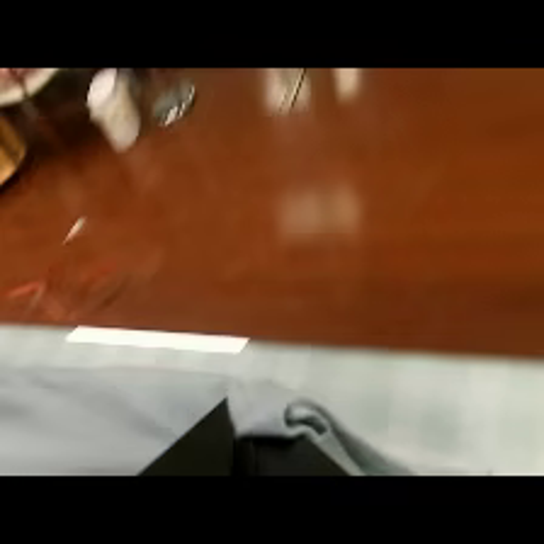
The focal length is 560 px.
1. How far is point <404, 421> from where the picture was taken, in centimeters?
63.1
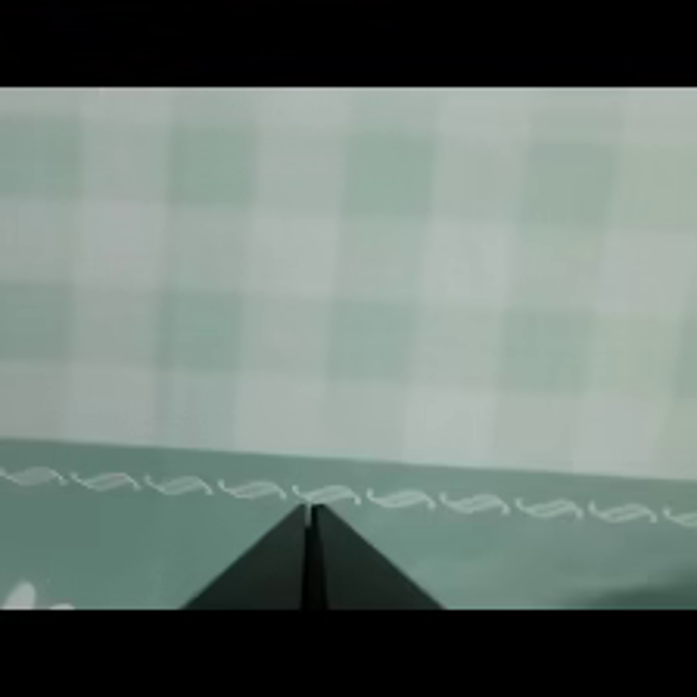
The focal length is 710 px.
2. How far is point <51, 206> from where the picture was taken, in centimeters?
34.6
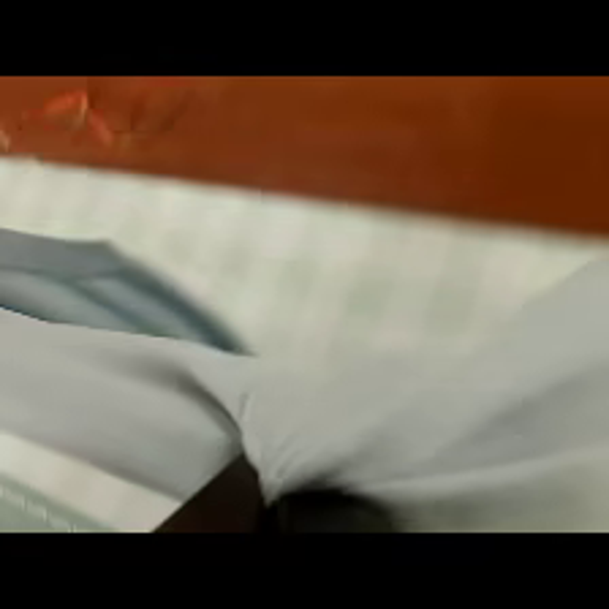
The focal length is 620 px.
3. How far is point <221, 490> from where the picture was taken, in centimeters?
15.1
